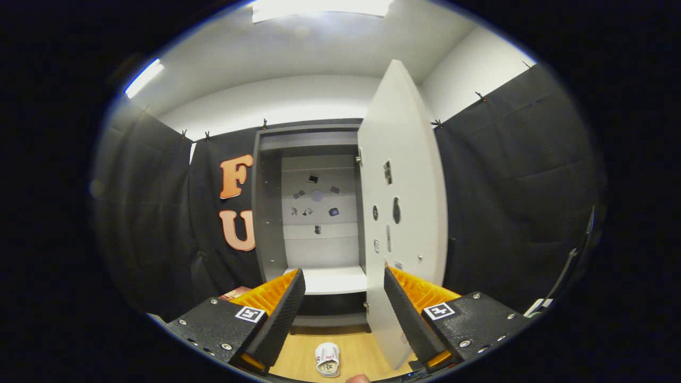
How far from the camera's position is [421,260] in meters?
0.20

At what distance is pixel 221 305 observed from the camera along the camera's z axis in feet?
0.20

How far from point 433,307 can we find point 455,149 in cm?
129.9

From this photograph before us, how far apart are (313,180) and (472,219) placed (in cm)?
99.9

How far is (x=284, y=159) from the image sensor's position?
2.692 feet

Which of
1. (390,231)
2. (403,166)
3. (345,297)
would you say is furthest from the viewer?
(345,297)

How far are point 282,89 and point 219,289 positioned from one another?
2.30 meters

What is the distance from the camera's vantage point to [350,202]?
2.680 ft

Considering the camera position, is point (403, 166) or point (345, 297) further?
point (345, 297)

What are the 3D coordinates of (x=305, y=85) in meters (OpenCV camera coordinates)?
(-0.465, -1.502, 1.570)

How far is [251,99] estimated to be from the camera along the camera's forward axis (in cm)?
146.7

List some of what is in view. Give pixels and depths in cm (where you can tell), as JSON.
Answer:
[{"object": "bare white shelf", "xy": [332, 279], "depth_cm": 60.8}, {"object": "shoe", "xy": [327, 360]}, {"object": "floor", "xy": [298, 356]}, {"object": "cabinet", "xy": [308, 213], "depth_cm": 79.3}, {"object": "door", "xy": [403, 213], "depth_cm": 25.7}]

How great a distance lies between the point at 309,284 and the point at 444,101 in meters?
2.23

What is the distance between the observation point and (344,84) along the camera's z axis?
5.328 ft

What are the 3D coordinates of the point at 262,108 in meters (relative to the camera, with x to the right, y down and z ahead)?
(-0.888, -1.105, 1.467)

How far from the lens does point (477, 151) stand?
84.1cm

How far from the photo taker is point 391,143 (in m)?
0.28

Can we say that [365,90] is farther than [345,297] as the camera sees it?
Yes
